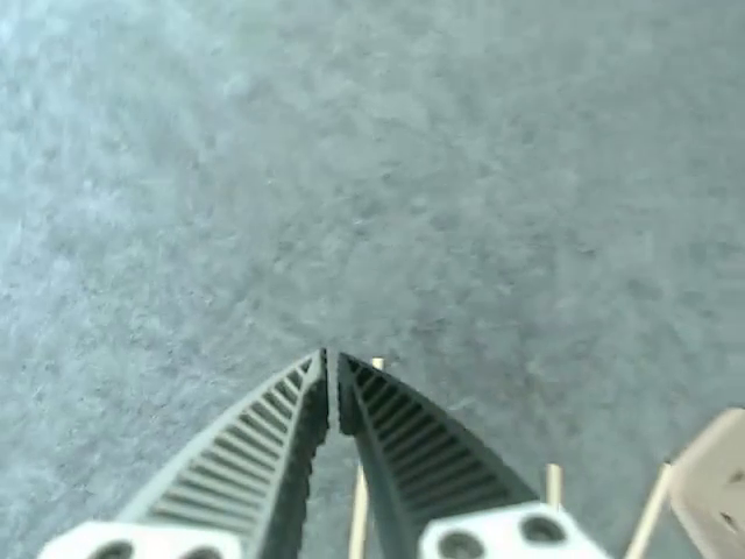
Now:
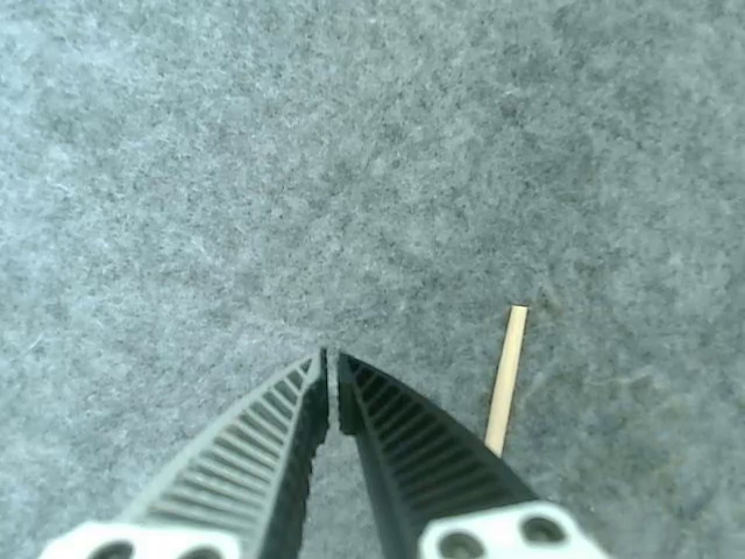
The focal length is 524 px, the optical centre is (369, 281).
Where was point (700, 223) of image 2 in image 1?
[488, 298]
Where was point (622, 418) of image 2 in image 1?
hidden
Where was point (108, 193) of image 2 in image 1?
[93, 290]
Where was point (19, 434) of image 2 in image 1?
[18, 461]
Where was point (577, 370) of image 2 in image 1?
hidden
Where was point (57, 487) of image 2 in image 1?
[44, 500]
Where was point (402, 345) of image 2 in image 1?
hidden
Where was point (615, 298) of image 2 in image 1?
[438, 349]
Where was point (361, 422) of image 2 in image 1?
on the gripper
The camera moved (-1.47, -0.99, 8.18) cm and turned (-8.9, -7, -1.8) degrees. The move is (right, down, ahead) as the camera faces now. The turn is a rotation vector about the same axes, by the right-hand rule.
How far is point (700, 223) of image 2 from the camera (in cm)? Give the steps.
Match in image 1: (488, 298)
Lens distortion: small
Corrected for the turn = (488, 298) rotated by (8.9, 7, 1.8) degrees = (559, 220)
Disparity in x = 559 - 700 = -141 px
Pixels from centre = 559 - 369 = 190 px
Depth = (focal length · move right - pixels from centre · move ahead) / disparity = (524 · (-1.47) - 190 · 8.18) / (-141) = (-770.28 - 1554.2) / (-141) = -2324.48 / (-141) = 16.5 cm
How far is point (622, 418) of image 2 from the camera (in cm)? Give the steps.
Match in image 1: hidden, so can't triangulate
Depth ≈ 17.3 cm
